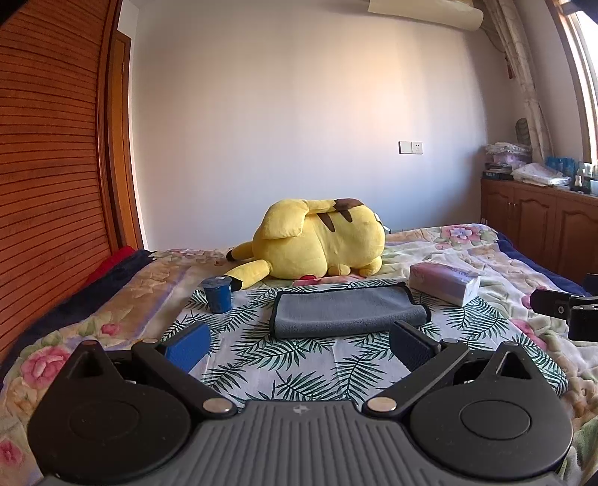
Prompt: Which side edge of the image is the blue cup not nearer to than the yellow plush toy, right or left?
Response: right

Prompt: Which is horizontally closer to the image's right edge, the blue cup or the yellow plush toy?
Response: the yellow plush toy

